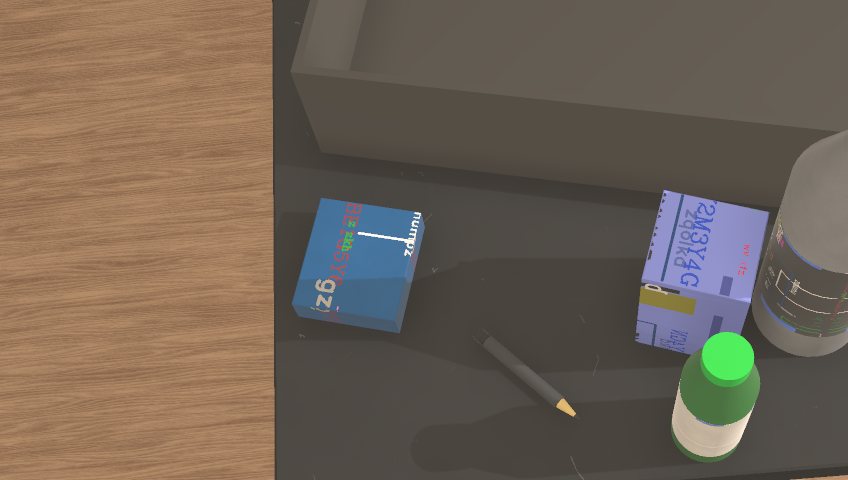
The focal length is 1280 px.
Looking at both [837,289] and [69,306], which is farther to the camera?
[69,306]

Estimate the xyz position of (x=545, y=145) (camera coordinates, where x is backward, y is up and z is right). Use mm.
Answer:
(-934, 69, 89)

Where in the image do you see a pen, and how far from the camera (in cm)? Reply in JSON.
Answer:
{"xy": [523, 372], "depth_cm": 91.1}

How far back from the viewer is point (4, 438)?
1762 millimetres

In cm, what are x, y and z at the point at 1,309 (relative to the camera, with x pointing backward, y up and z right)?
(-184.6, -10.0, -61.1)

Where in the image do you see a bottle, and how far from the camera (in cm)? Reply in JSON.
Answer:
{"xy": [715, 398], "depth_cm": 77.2}

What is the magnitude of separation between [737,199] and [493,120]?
196 mm

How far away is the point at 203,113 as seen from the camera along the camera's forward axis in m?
1.946

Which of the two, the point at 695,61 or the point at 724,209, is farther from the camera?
the point at 695,61

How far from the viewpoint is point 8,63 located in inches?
79.79

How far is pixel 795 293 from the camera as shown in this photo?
32.25 inches

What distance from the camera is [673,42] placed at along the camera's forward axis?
40.08 inches

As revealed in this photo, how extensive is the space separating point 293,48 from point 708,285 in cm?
42.7

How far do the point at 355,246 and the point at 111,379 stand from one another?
0.936 metres

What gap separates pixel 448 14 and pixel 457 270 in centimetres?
22.9

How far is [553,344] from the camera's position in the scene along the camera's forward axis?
36.50 inches

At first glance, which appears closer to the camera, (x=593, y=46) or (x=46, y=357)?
(x=593, y=46)

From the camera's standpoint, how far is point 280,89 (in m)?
1.045

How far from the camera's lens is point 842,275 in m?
0.770
